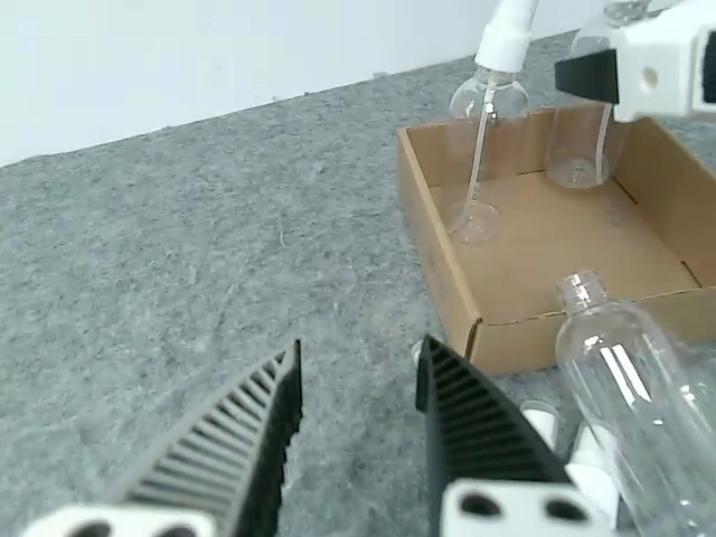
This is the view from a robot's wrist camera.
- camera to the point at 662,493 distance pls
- 196 millimetres.
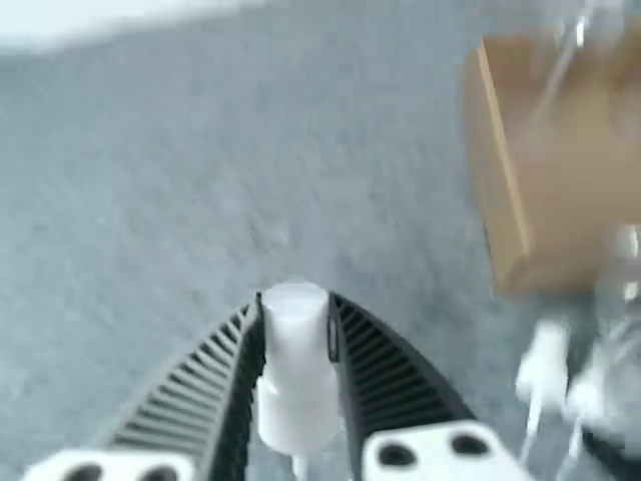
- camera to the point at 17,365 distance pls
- 266 millimetres.
